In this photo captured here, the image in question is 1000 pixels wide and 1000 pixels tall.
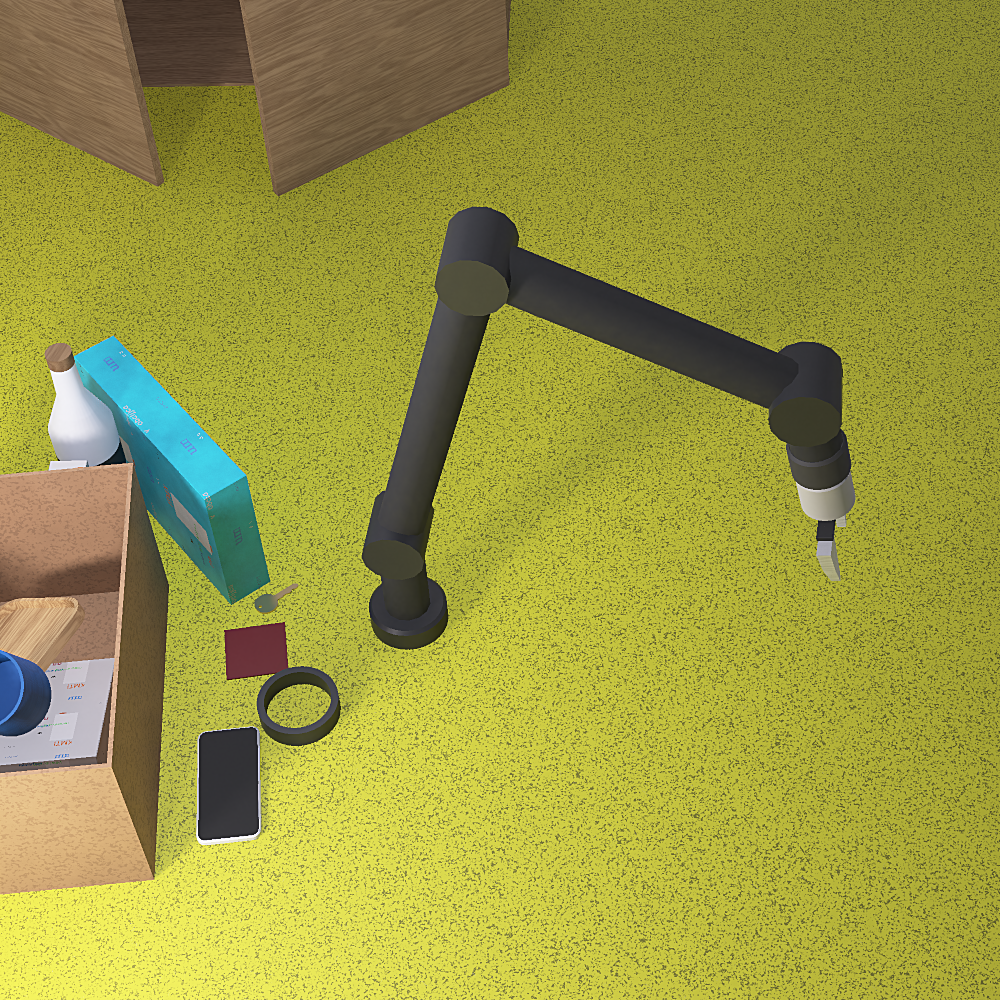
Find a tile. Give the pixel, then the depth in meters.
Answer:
(255, 651), 2.100 meters

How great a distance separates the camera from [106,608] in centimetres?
215.1

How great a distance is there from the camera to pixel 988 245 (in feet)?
8.228

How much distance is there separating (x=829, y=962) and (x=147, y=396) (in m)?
0.994

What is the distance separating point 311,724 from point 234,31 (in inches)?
54.28

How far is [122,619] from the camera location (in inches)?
73.50

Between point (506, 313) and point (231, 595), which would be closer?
point (231, 595)

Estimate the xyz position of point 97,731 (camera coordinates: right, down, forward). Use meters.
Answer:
(-0.428, 0.246, 1.919)

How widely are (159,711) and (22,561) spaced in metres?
0.254

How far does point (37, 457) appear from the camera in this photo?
7.621 feet

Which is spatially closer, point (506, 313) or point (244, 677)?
point (244, 677)

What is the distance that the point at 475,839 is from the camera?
6.319 feet

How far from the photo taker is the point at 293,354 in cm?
242.7

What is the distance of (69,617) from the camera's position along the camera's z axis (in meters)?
1.990

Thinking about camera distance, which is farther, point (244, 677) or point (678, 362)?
point (244, 677)

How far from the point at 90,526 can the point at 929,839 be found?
3.266 feet

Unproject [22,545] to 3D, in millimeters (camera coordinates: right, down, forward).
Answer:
(-553, 53, 2090)

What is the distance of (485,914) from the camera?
186.7cm
